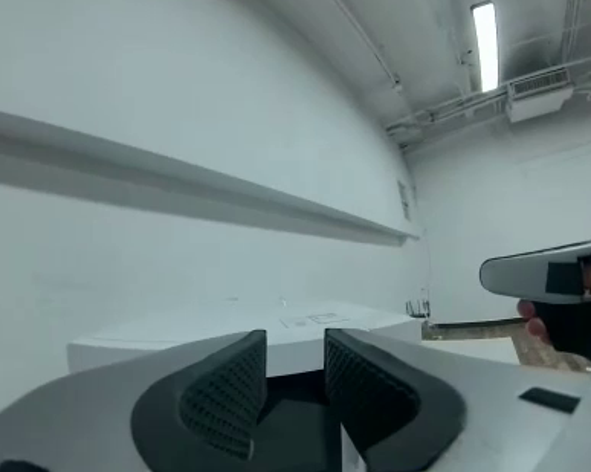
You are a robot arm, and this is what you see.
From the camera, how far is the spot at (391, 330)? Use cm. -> 26.0
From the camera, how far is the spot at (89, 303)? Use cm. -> 56.2
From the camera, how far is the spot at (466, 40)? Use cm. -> 166.5
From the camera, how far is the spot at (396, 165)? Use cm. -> 303.6
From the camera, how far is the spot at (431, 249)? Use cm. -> 332.5
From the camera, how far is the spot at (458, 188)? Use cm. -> 309.0
